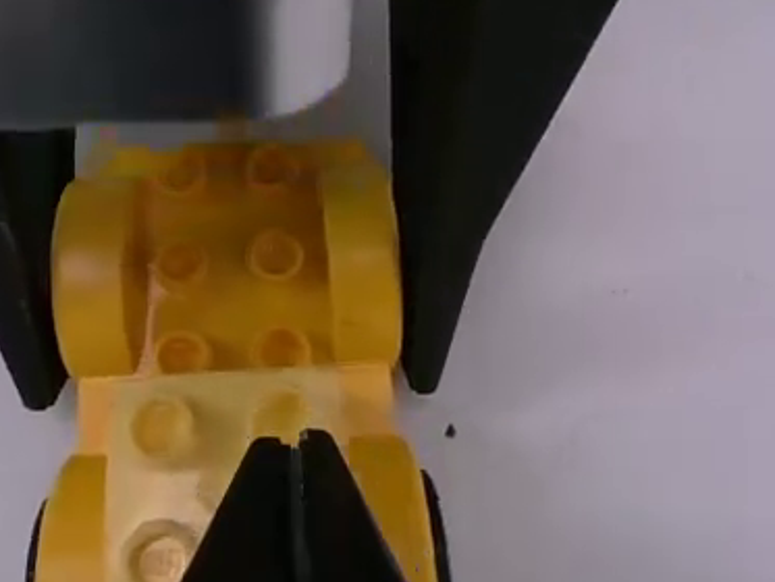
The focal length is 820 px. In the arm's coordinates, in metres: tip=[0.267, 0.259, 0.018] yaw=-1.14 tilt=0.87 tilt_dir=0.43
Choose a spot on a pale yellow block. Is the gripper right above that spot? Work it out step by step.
Pale yellow block: pixel (223, 445)
Going straight down, the gripper lands at: (290, 504)
Gap right in the picture ≈ -0.011 m
Gap up in the picture ≈ 0.007 m
Picture right, in the arm's axes = (cos(yaw), sin(yaw)) = (cos(-1.14), sin(-1.14)) = (0.418, -0.909)
Picture up, in the arm's axes = (-sin(yaw), cos(yaw)) = (0.909, 0.418)
Move = gap right * picture right + gap up * picture up = -0.011 * (0.418, -0.909) + 0.007 * (0.909, 0.418) = (0.002, 0.013) m
New position = tip + move = (0.267, 0.259) + (0.002, 0.013) = (0.269, 0.272) m
Length of the move = sqrt(0.002^2 + 0.013^2) = 0.013 m
Lined up (within 0.02 m)? 0.013 < 0.02, so yes
